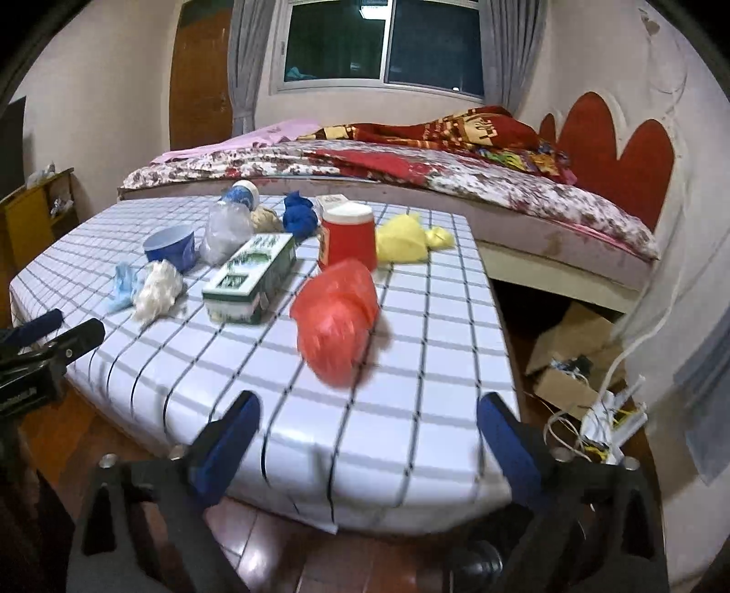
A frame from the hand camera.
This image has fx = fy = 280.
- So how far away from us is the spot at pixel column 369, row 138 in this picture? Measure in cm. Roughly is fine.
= 122
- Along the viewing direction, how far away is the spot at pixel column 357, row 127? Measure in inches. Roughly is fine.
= 49
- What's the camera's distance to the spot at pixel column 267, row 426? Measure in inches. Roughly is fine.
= 6
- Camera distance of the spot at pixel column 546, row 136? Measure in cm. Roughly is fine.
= 128
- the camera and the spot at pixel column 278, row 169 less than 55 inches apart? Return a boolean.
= True
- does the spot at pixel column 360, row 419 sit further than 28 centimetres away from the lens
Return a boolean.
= False
